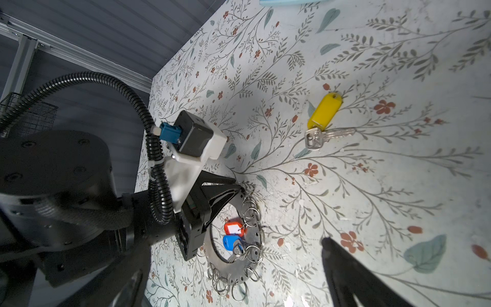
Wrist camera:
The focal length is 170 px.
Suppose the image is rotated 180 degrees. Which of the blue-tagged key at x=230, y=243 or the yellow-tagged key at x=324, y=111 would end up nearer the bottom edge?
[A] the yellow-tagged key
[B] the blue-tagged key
A
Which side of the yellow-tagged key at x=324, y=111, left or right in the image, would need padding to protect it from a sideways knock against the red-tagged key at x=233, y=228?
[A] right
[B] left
B
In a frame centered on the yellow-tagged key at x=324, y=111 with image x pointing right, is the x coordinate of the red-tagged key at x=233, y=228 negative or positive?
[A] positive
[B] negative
B
